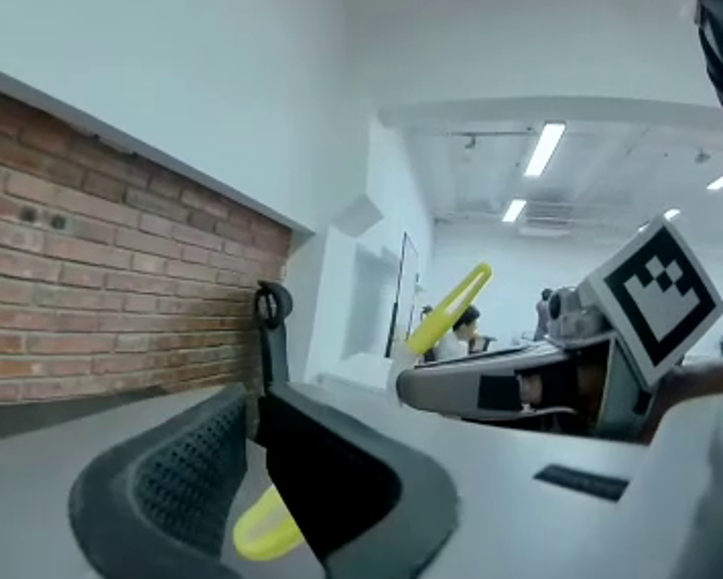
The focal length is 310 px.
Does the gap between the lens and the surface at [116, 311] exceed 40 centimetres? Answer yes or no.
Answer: yes
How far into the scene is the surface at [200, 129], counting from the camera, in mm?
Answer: 650 millimetres
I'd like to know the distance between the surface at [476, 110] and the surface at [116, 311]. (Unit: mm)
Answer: 1750 millimetres
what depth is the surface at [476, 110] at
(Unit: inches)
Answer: 56.0 inches
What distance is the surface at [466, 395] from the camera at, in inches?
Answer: 7.2 inches
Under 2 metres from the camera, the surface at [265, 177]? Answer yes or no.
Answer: yes
